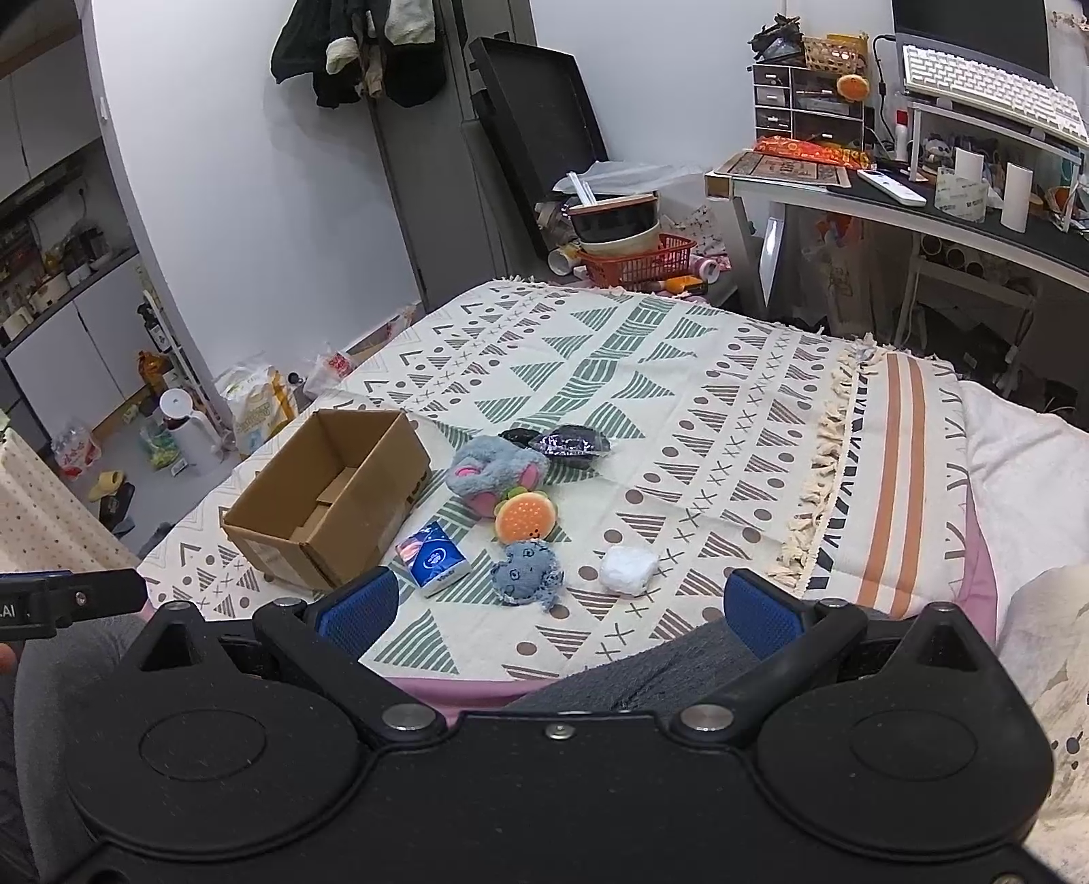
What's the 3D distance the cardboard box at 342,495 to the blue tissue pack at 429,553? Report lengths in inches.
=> 3.9 in.
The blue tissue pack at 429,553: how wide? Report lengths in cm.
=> 5.0 cm.
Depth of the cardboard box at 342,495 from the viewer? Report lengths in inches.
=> 17.3 in.
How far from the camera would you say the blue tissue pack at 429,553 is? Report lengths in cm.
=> 45.7 cm.
